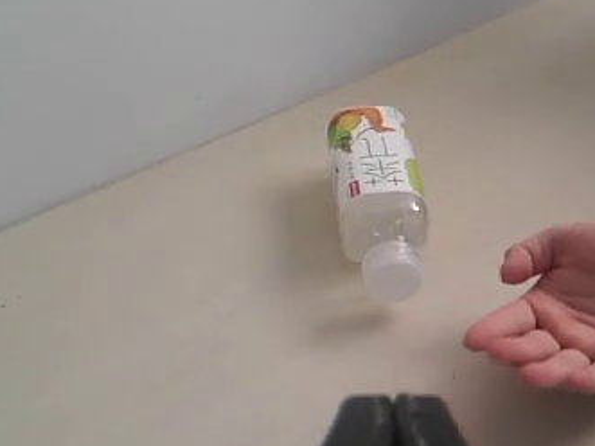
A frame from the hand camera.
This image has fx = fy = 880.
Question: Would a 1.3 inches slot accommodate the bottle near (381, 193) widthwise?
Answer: Nope

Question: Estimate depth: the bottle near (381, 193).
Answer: 23.3 inches

